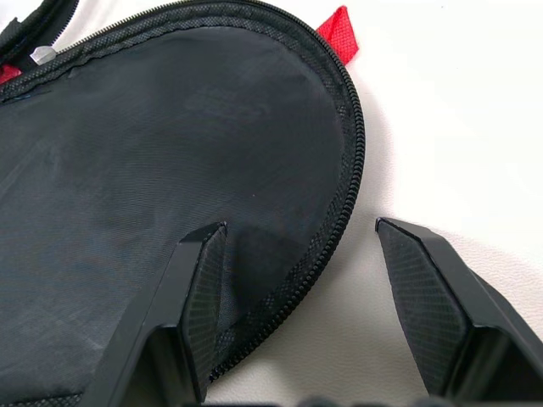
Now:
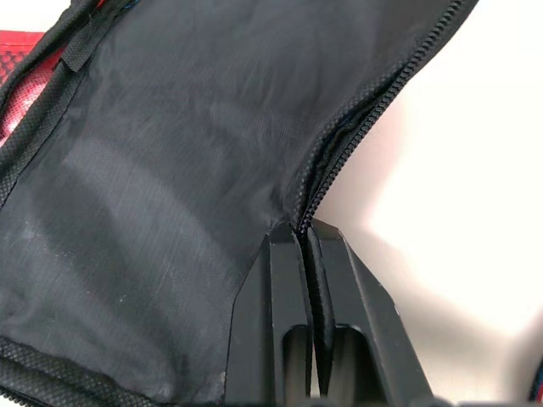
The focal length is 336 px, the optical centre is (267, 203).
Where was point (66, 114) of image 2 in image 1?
out of view
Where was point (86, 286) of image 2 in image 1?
out of view
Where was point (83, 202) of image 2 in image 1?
out of view
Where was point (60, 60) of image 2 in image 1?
out of view
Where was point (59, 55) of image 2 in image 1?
out of view
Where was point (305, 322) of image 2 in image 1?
on the gripper
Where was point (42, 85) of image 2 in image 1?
out of view
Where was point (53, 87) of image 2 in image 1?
out of view
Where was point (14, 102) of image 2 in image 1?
out of view
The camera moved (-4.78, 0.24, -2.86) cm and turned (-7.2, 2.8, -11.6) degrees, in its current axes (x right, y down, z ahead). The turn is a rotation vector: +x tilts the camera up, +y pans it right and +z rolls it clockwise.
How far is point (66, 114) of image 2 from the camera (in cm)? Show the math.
Same point in image 1: out of view, so can't triangulate
Estimated depth ~ 14.1 cm
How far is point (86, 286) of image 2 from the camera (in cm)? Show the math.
Same point in image 1: out of view, so can't triangulate
Estimated depth ~ 10.3 cm
